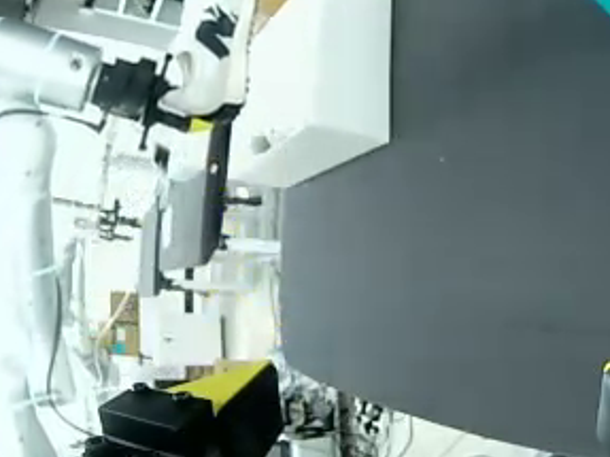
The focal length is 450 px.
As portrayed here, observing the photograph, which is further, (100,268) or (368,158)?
(100,268)

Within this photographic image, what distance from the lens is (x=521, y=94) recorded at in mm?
452

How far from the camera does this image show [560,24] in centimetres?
40.6

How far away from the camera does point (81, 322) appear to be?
1469 mm

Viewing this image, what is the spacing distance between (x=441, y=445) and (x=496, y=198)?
1.376m

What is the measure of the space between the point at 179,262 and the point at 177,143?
0.568m

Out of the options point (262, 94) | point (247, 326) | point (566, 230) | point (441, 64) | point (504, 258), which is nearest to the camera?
point (566, 230)

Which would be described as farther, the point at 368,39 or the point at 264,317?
the point at 264,317

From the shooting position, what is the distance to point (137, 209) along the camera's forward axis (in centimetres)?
453.2

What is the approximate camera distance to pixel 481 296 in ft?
1.605

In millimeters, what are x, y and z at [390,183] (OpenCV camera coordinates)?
(127, -67, 667)

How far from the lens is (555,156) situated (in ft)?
1.336

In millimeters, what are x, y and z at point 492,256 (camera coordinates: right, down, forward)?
(210, 32, 478)

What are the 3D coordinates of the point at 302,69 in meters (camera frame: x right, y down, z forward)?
(-0.012, -0.236, 0.649)

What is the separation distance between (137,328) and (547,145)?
4.349 meters

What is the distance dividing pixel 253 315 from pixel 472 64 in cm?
306.4

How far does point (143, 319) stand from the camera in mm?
4180

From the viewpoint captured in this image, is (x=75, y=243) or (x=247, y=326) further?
(x=247, y=326)

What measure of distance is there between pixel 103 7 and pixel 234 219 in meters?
3.508

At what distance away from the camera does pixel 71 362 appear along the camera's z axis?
148.1 centimetres

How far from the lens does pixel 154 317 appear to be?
12.522 ft

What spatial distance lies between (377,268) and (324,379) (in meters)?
0.267

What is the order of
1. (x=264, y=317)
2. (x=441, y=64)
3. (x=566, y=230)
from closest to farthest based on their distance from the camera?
(x=566, y=230) → (x=441, y=64) → (x=264, y=317)
